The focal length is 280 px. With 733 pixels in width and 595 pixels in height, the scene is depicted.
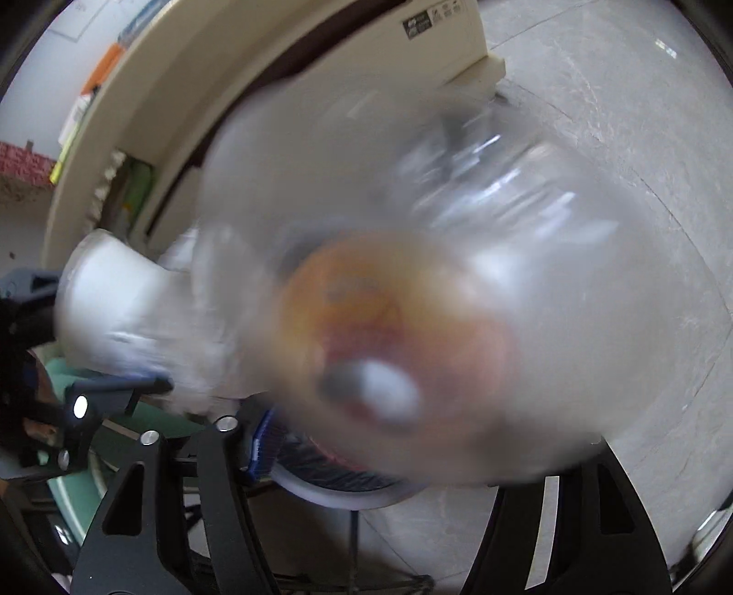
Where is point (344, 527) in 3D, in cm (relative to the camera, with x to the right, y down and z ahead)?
(-5.2, 46.2, 42.8)

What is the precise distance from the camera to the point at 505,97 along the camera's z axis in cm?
41.3

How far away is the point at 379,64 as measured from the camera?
24.8 centimetres

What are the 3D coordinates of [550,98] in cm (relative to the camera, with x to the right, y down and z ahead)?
(37.0, -41.0, 37.3)

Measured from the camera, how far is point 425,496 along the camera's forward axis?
39.2 centimetres

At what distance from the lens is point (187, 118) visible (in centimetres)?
18.2

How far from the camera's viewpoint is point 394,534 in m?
0.40

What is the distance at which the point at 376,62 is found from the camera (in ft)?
0.80

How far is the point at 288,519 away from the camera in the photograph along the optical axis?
0.47 metres

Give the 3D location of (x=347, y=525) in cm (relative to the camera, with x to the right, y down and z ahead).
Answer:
(-4.6, 45.4, 42.9)

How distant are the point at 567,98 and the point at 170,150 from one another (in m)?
0.68

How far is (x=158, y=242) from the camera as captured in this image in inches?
10.10

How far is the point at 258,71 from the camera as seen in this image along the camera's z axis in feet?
0.62
